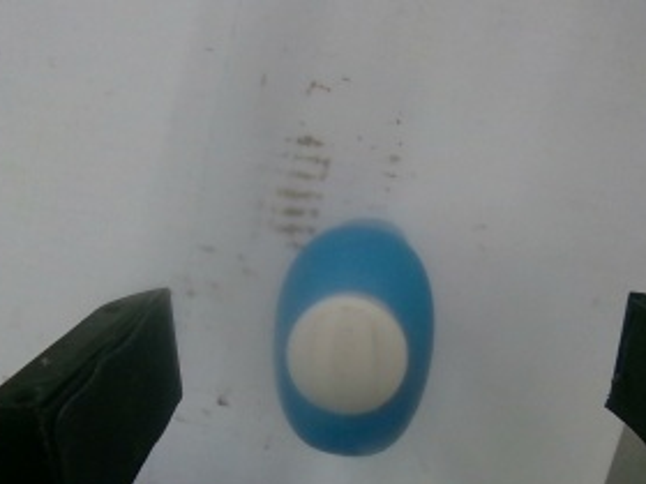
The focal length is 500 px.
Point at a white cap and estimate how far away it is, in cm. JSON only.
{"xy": [349, 346], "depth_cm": 12.9}
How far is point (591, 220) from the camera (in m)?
0.304
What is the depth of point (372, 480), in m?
0.332
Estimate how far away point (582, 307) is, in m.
0.310
